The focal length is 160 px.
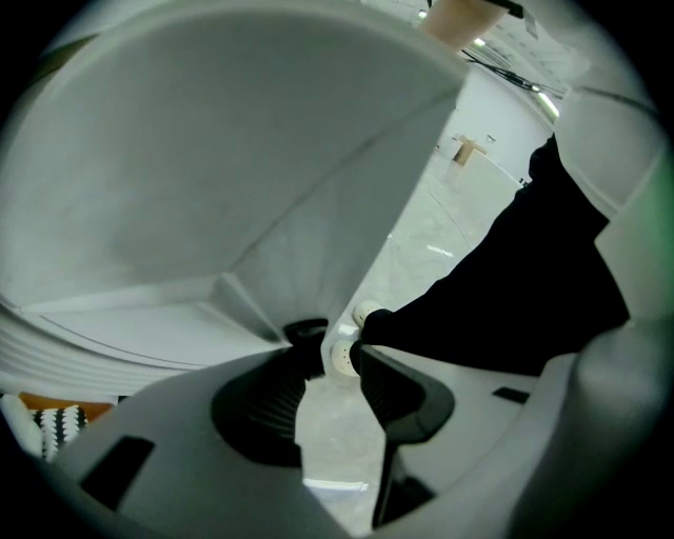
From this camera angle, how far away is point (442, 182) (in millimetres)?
1557

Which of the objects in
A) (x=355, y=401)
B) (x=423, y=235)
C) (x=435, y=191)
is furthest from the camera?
(x=435, y=191)

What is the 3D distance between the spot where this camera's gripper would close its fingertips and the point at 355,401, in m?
0.578

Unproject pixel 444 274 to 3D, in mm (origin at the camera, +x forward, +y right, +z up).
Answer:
(831, 652, -28)

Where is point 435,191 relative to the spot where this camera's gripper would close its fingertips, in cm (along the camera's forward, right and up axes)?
(125.8, 102.1, 85.7)

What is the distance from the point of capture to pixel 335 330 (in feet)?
2.036

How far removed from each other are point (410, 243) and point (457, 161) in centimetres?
319.1

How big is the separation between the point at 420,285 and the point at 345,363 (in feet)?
1.774

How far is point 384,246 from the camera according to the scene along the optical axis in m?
0.856

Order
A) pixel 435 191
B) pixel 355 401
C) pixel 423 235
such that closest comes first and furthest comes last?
pixel 355 401 < pixel 423 235 < pixel 435 191

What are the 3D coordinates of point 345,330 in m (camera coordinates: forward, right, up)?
(0.624, 0.047, -0.247)

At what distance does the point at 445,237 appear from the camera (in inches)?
39.39

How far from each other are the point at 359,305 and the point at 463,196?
1985 millimetres

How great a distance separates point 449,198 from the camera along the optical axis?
1356 mm

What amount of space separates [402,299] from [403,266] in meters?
0.188

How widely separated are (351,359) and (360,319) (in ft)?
0.557

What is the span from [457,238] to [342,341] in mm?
1134

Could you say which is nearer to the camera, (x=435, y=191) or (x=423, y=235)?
(x=423, y=235)

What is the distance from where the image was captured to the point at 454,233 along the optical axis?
1053mm

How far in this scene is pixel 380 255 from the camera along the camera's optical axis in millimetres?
824

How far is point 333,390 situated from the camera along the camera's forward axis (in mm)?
500

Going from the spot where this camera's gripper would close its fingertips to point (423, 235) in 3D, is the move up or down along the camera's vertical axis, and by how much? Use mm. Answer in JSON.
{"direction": "up", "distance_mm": 282}

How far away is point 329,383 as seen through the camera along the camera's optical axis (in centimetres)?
51.0

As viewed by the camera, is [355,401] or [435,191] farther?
[435,191]

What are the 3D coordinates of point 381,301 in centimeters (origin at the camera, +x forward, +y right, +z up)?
(69.9, 21.5, -14.6)
